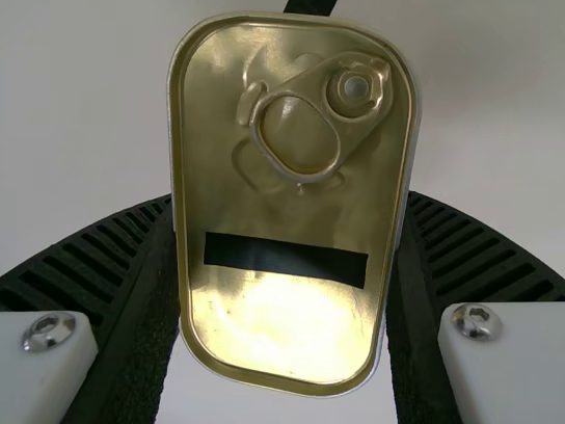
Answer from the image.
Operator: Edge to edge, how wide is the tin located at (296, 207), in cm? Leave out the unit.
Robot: 5.3
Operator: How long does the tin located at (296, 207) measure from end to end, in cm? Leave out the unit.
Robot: 9.0
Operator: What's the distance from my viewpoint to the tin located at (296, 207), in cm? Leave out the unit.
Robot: 9.3
